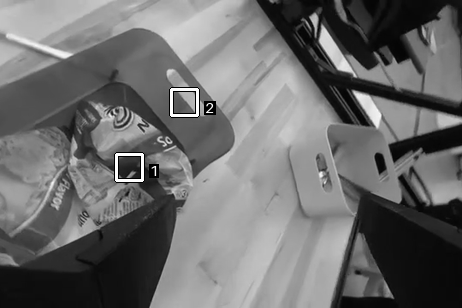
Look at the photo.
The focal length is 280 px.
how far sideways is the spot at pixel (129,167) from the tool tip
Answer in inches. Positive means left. 3.4
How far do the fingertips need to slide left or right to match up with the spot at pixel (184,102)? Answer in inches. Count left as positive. 2.9
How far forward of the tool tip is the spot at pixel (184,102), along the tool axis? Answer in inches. 7.9
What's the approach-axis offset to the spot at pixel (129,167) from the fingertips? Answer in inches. 3.0
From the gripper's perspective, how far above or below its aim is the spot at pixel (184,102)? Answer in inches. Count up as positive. 0.4
